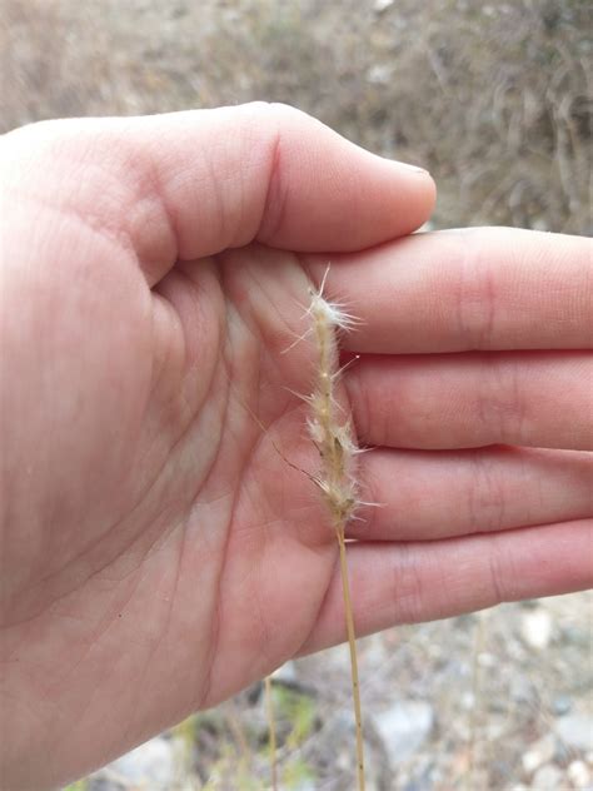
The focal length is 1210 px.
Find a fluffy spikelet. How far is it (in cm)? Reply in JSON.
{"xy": [335, 463], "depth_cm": 22.5}
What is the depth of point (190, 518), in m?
0.243
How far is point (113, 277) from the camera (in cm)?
21.4
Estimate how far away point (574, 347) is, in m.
0.246
